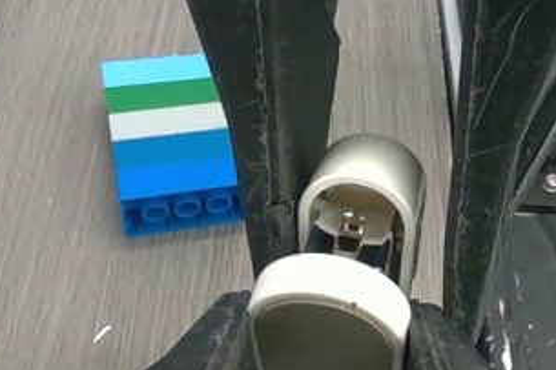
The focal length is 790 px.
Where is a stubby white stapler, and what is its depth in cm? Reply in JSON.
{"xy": [330, 290], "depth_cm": 12.3}
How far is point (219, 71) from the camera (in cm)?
13.3
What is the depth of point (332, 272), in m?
0.125
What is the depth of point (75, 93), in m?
0.456
